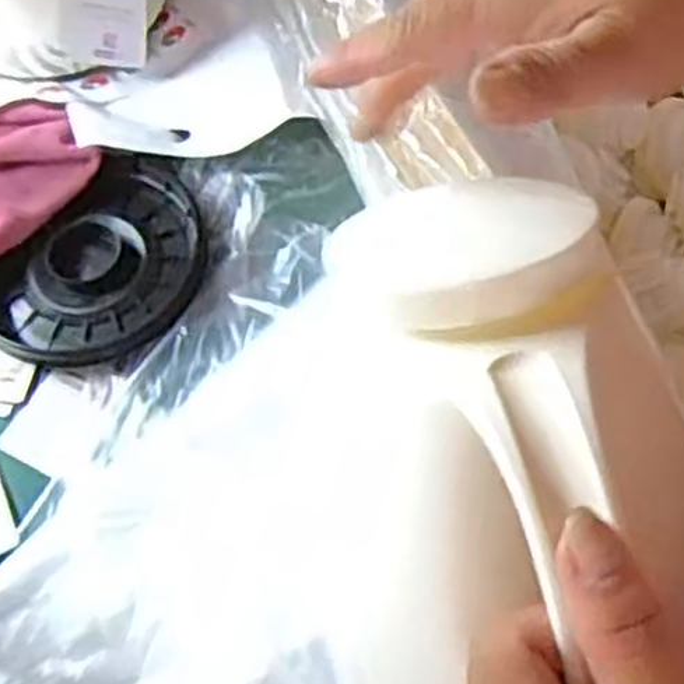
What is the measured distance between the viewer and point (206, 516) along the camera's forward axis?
56.0cm

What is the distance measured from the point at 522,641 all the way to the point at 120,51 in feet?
1.756

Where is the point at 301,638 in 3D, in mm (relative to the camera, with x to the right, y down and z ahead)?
(-19, 153, 531)

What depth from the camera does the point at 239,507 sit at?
0.558m

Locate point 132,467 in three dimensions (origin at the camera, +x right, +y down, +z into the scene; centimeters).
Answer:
(-11.5, 6.9, 57.8)

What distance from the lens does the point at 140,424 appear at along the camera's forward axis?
58.7 centimetres

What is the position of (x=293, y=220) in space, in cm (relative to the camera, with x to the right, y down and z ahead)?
(-3.0, -8.0, 64.5)

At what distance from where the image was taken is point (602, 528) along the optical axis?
0.241 m

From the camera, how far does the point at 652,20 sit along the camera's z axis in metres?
0.270

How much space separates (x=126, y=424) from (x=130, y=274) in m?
0.104

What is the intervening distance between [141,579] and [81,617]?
1.36 inches

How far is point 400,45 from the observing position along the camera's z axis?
306 millimetres

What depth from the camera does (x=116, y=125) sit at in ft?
2.164

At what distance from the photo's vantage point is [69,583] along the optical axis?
0.560 meters

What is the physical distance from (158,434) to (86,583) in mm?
86

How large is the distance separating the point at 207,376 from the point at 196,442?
0.041m

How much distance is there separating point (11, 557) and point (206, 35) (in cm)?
36.6

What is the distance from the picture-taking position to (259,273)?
0.636 m
